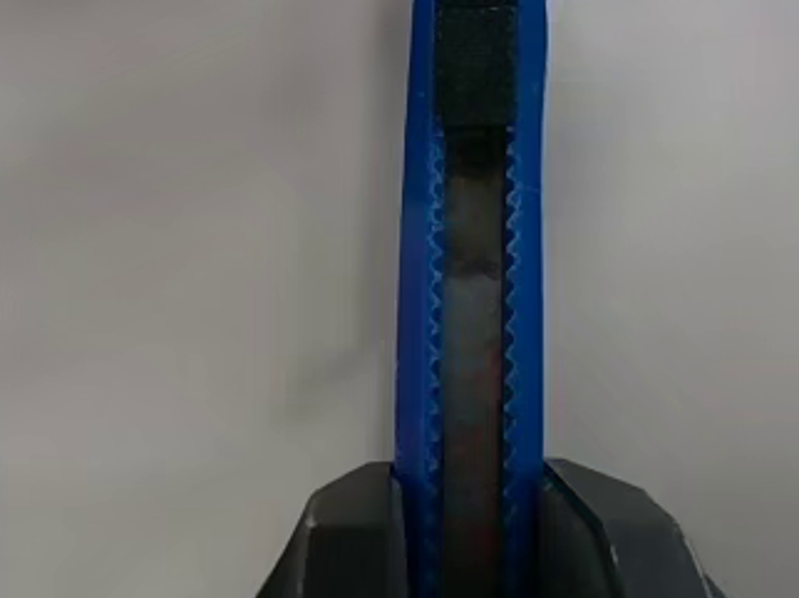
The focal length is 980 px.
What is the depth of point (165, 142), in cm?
12.7
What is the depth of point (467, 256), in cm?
9.9
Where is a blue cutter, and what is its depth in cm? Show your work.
Location: (472, 395)
Endpoints: (394, 394), (543, 396)
Span in pixels = sqrt((543 - 394)^2 + (396 - 394)^2) = 149 px
Physical span: about 1.5 cm
Distance from the camera = focal length * physical span / span in pixels = 980 * 1.5 / 149 = 9.9 cm
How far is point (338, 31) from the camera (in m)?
0.128
